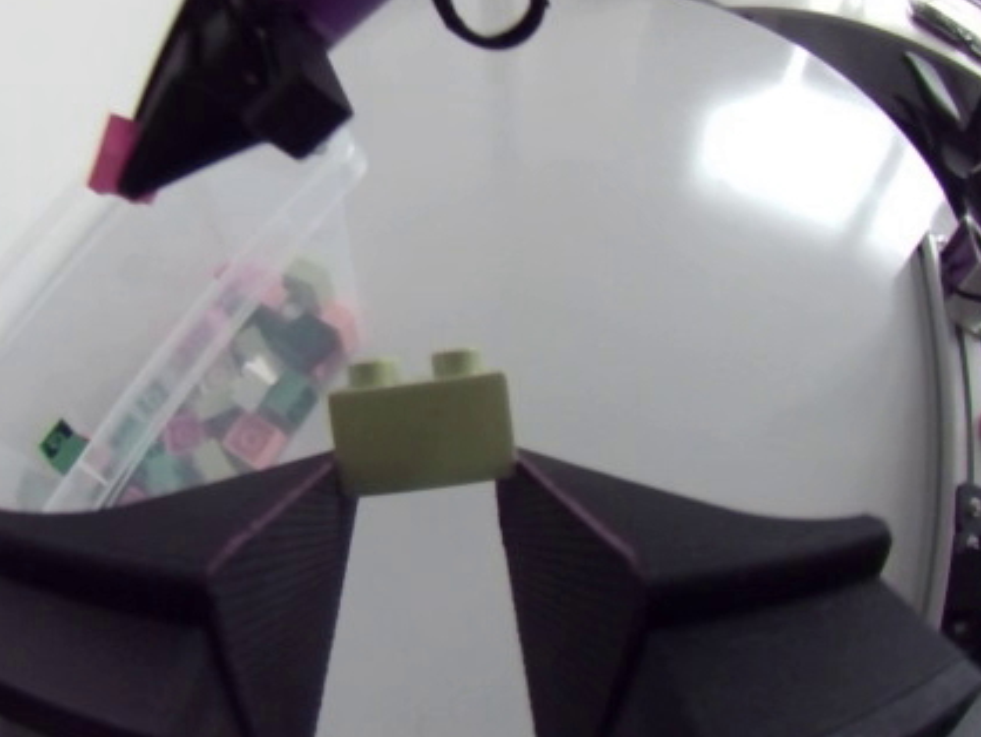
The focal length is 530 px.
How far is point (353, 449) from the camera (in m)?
0.096
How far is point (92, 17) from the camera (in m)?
0.450
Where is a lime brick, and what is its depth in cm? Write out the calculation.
Pixel: (428, 426)
Edges: (331, 434), (510, 410)
Size in the image = √((510 − 331)² + (434 − 410)²) = 181 px
Actual size ≈ 3.3 cm
Depth = focal length × actual size ÷ size in the image = 530 × 3.3 ÷ 181 = 9.7 cm
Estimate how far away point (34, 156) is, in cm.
45.4
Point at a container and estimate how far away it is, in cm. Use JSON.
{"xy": [5, 393], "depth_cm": 26.4}
